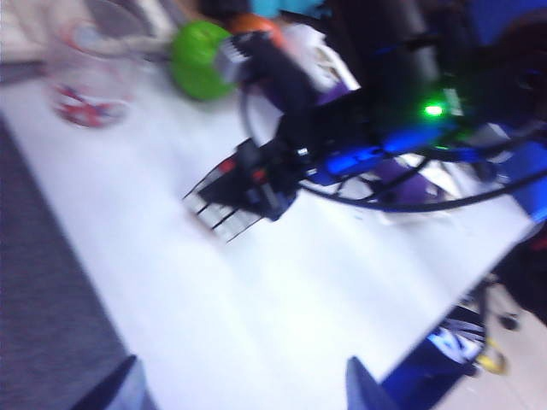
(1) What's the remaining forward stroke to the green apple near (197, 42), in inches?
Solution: Roughly 14.8 inches
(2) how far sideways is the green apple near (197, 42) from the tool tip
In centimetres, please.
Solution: Left: 8.2 centimetres
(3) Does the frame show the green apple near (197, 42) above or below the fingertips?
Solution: Above
